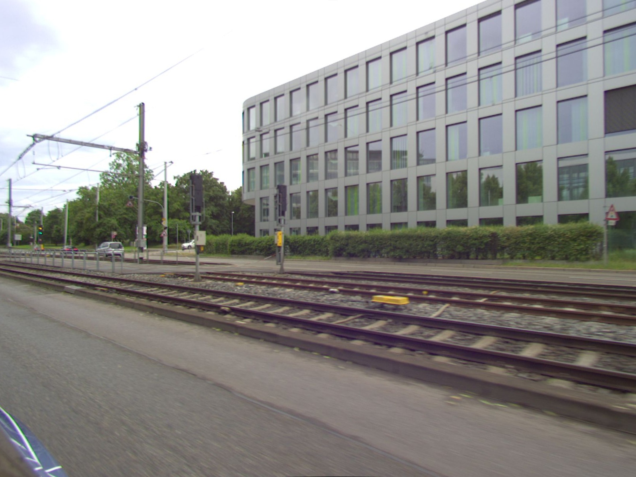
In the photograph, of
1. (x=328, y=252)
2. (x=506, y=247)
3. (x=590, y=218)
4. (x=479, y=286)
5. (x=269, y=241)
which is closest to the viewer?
(x=479, y=286)

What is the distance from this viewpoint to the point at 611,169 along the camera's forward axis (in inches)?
888

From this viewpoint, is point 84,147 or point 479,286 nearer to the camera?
point 479,286

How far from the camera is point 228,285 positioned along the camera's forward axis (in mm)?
12821

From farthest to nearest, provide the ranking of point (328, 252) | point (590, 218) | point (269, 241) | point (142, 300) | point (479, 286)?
point (269, 241), point (328, 252), point (590, 218), point (479, 286), point (142, 300)

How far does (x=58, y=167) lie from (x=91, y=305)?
17896mm

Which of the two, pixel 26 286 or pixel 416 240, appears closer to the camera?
pixel 26 286

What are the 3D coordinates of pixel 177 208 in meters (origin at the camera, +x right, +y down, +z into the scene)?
(-26.19, -5.55, 75.70)

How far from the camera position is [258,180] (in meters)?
45.1

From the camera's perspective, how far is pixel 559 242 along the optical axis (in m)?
19.2

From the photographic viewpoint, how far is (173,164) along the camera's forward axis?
28.7 meters

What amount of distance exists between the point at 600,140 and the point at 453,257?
10.9 m

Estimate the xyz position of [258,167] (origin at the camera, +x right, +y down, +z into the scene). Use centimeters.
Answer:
(-667, -775, 4521)

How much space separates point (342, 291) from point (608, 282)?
9.07 metres

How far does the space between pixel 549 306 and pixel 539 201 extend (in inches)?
782

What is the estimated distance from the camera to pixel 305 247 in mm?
32789

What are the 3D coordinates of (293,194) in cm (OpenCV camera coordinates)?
(-243, -447, 4126)

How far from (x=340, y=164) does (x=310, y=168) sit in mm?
5050

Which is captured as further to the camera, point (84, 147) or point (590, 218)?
point (84, 147)

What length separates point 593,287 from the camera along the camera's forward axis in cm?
1083

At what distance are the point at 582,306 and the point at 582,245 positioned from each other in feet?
42.4

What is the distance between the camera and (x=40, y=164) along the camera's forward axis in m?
23.2

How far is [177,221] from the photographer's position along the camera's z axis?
240 ft
